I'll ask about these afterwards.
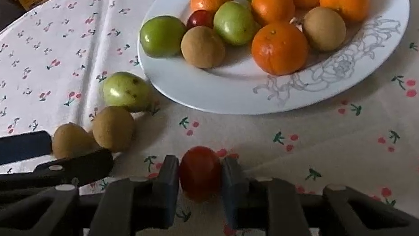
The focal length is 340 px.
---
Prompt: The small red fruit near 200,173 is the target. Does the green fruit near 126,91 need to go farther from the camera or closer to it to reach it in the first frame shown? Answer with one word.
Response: closer

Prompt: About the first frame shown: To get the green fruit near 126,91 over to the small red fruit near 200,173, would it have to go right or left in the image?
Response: right

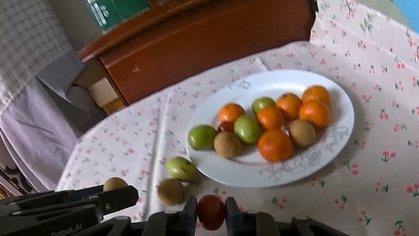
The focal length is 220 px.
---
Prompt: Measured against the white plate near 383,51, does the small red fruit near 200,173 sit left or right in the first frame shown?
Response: left

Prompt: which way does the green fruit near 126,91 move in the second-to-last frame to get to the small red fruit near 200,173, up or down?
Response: down

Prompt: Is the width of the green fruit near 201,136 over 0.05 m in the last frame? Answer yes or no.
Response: No

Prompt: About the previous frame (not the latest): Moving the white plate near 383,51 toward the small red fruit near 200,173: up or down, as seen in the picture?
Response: down

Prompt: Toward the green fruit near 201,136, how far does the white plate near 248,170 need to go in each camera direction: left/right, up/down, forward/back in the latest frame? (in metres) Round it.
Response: left by 0.05 / up by 0.03 / forward by 0.03

